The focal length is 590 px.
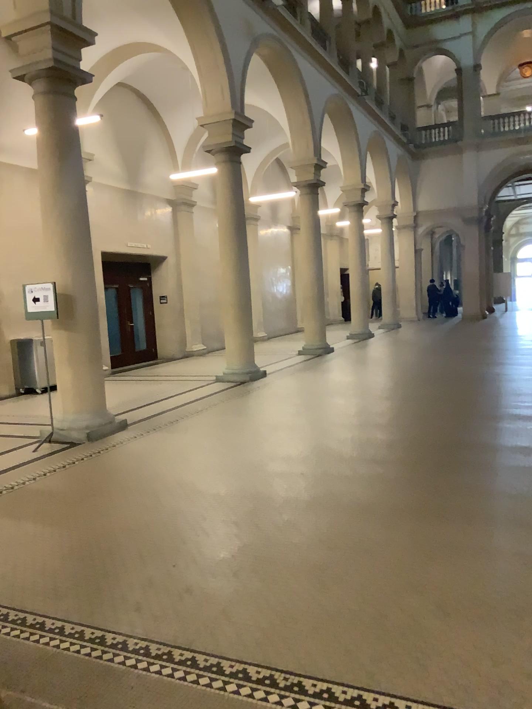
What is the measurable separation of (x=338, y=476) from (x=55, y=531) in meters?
2.17

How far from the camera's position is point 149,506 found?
14.3 ft

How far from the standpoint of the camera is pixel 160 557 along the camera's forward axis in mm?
3518

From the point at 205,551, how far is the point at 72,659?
1.10 m

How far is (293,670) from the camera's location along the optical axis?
7.87 feet

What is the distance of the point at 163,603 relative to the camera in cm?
298

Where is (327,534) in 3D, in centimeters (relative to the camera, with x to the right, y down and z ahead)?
(39, 118, 369)

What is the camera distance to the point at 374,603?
2.87m

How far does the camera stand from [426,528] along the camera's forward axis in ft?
12.1

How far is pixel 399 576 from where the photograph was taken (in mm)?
3119

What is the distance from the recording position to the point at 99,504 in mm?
4469

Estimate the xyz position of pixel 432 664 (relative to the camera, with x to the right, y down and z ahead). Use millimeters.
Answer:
(681, 1294, 2393)

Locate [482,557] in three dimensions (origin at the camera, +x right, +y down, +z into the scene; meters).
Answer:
(1.21, 1.17, 3.28)

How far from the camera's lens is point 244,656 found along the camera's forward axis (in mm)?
2510
